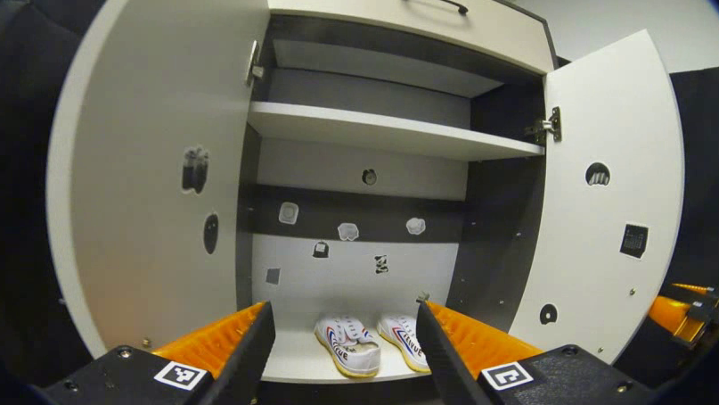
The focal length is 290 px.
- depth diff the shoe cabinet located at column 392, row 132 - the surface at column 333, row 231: -20.4 cm
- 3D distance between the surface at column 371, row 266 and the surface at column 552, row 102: 52.9 cm
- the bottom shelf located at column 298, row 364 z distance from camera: 37.6 cm
